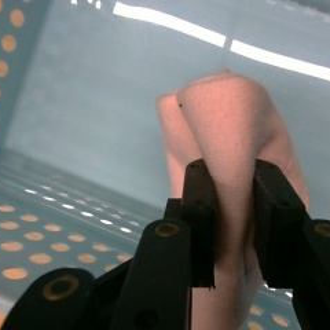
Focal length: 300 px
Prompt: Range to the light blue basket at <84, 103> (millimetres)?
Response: Approximately 195 mm.

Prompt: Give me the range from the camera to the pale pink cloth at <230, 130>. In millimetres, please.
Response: Approximately 89 mm.

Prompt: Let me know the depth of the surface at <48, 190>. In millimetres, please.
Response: Approximately 202 mm.

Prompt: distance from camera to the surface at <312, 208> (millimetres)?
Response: Approximately 167 mm.

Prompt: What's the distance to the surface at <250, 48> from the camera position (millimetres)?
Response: Approximately 172 mm.

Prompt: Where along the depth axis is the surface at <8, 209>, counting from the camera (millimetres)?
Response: Approximately 184 mm.

